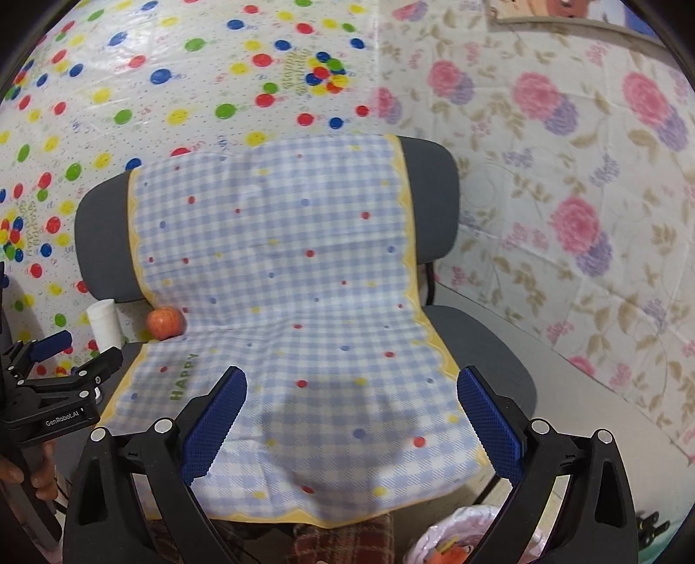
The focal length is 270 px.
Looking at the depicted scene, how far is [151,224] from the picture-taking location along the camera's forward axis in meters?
0.405

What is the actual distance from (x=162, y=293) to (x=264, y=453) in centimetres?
40.4

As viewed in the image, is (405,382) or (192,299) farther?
(192,299)

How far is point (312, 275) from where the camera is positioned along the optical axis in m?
0.528

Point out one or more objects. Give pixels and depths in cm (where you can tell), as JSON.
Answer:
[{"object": "blue checked cloth", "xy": [278, 269], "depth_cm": 51.3}, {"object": "grey office chair", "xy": [435, 191], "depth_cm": 50.3}, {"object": "pink-lined trash bin", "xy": [456, 538]}]

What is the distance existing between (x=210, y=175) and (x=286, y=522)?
572mm

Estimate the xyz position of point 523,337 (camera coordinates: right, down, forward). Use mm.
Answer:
(414, 99, 541)

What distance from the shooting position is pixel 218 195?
423 mm

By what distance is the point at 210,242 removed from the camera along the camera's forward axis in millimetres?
442

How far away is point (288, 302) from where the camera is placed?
0.542 meters

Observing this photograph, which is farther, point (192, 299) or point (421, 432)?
point (192, 299)

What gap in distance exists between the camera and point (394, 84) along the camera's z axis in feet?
2.026

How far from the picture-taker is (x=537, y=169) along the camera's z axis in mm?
398

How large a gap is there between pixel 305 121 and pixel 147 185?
1.455 feet

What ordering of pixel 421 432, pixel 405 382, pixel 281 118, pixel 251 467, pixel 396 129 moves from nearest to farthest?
pixel 251 467 < pixel 421 432 < pixel 405 382 < pixel 281 118 < pixel 396 129

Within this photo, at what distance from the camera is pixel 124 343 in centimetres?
43.2

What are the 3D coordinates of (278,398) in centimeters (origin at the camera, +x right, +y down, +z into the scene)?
(-9.4, 13.5, 32.4)

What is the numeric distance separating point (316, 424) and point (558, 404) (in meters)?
0.584
